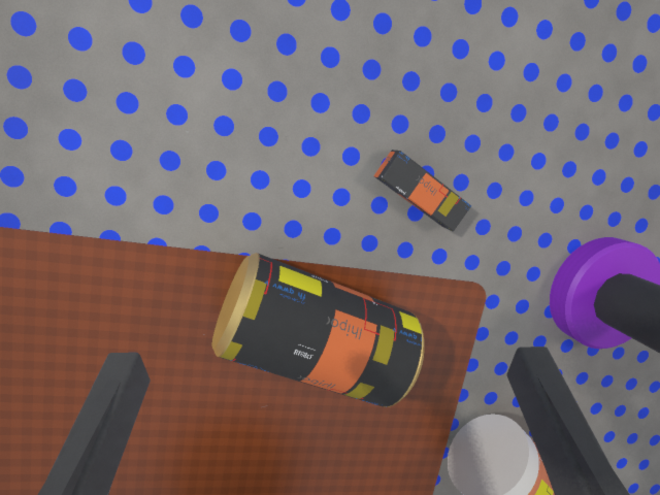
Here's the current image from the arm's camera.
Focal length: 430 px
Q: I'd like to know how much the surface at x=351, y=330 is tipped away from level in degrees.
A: ~32 degrees
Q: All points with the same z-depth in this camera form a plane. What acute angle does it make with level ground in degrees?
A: ~19 degrees
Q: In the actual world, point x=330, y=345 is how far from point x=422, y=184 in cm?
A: ~12.1 cm
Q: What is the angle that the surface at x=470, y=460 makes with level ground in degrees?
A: ~90 degrees
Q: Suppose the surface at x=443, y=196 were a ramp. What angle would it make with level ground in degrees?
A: ~0 degrees
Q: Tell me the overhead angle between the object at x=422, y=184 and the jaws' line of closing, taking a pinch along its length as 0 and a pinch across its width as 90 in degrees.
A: ~36 degrees
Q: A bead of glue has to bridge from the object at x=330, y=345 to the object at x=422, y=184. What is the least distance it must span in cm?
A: ~6.3 cm
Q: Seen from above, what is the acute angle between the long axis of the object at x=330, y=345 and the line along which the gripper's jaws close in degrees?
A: ~26 degrees
